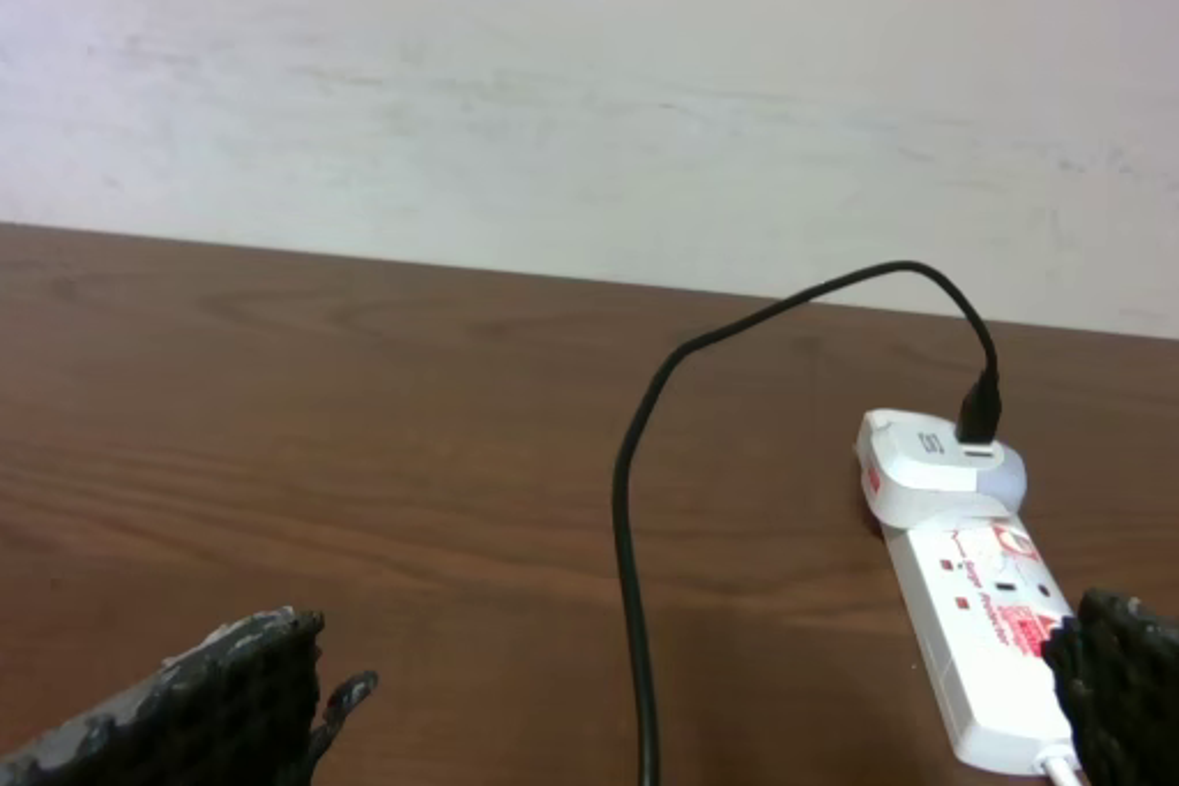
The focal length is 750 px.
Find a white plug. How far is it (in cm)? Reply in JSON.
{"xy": [940, 485], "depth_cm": 33.9}
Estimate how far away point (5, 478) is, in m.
0.356
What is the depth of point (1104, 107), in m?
0.542
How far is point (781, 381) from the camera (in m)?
0.498
